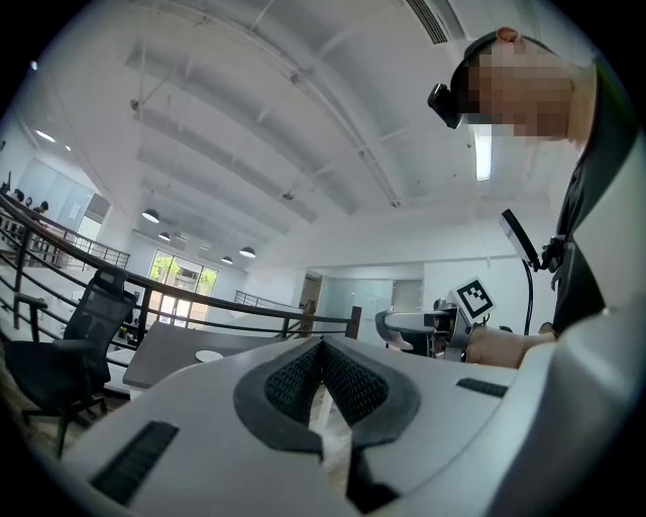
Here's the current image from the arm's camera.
Operator: how much deeper in the frame is the spot at pixel (190,230) than the spot at pixel (361,225)
Measure in meters.
Robot: about 1.80 m
Operator: how much deeper in the frame is the spot at pixel (244,299) than the spot at pixel (241,164)
Measure in meters.
Robot: about 3.64 m
Operator: what is distance of the spot at pixel (316,243) to the camera
Measure in meters.
Robot: about 4.44 m
